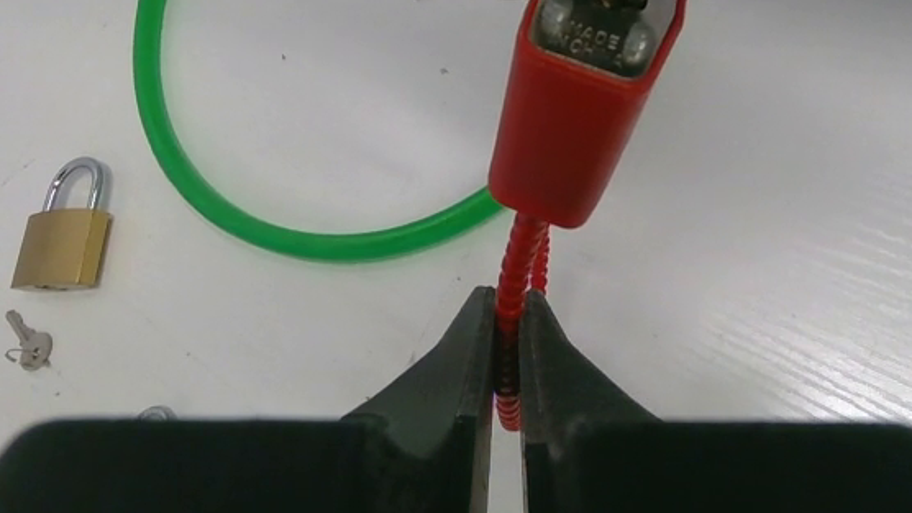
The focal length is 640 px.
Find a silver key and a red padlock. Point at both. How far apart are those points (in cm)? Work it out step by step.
Silver key: at (35, 343), depth ≈ 32.1 cm
Red padlock: at (592, 45), depth ≈ 7.8 cm
Offset in the image plane ≈ 27.0 cm
Depth offset = 32.1 - 7.8 = 24.3 cm
Straight-line distance = √(offset in the image plane² + depth offset²) = √(27.0² + 24.3²) = 36.3 cm
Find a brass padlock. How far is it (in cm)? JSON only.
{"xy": [61, 254], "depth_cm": 31.4}
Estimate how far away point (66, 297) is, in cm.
32.5
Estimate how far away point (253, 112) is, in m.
0.32
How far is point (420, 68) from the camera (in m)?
0.29
